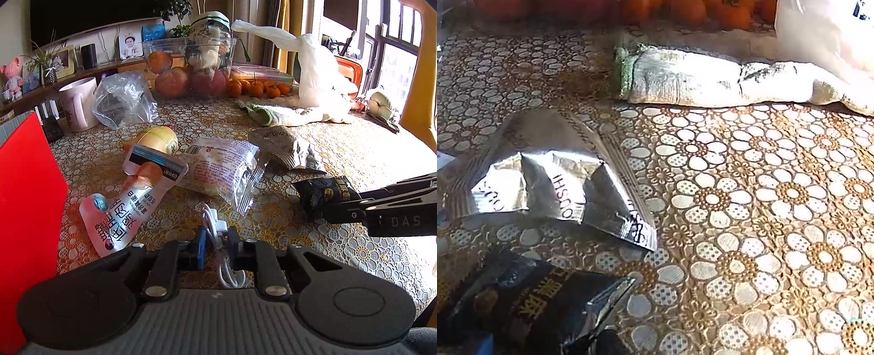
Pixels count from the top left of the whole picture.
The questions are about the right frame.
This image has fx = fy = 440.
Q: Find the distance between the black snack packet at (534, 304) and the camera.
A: 135 mm
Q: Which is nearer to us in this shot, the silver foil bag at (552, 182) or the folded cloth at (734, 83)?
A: The silver foil bag
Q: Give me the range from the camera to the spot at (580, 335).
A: 128 mm
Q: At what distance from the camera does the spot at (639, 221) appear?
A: 209 mm
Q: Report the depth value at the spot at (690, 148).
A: 274 mm
